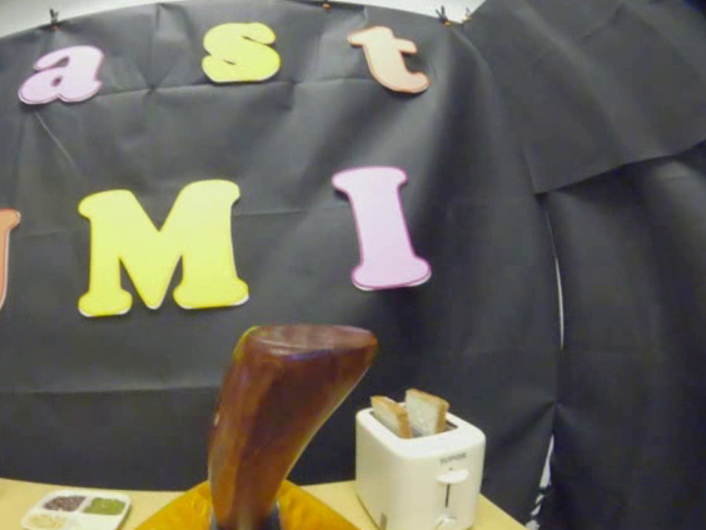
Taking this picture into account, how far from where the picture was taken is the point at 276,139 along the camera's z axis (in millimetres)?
852

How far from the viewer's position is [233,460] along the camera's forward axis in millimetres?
82

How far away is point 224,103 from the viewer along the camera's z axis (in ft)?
2.748

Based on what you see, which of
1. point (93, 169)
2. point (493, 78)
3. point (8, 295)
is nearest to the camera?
point (8, 295)

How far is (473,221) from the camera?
35.42 inches

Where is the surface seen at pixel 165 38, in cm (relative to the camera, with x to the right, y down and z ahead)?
(-42.9, -72.7, 83.8)

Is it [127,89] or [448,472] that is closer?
[448,472]

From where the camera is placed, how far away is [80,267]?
67.2cm

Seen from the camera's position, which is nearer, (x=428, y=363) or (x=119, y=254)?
(x=119, y=254)

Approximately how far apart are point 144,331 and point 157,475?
34.3 cm

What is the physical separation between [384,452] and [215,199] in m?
0.631

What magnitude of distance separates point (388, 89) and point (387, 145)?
0.676 ft

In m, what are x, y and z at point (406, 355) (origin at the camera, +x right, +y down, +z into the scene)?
(0.115, 0.203, 0.801)

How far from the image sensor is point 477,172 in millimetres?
934

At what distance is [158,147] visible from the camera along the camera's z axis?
0.781 metres

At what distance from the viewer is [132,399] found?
0.642 meters

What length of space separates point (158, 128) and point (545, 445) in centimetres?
126.7

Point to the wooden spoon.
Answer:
(272,416)
